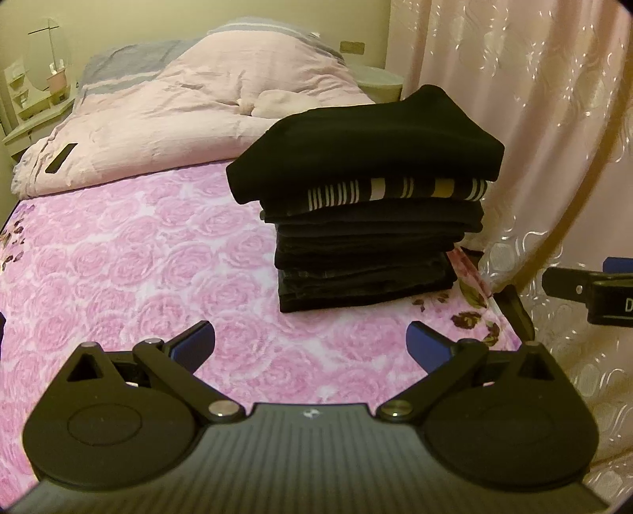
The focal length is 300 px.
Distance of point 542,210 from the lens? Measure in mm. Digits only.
871
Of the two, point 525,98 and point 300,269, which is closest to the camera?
point 300,269
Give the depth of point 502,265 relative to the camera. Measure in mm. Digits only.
1126
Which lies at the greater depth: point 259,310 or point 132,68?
point 132,68
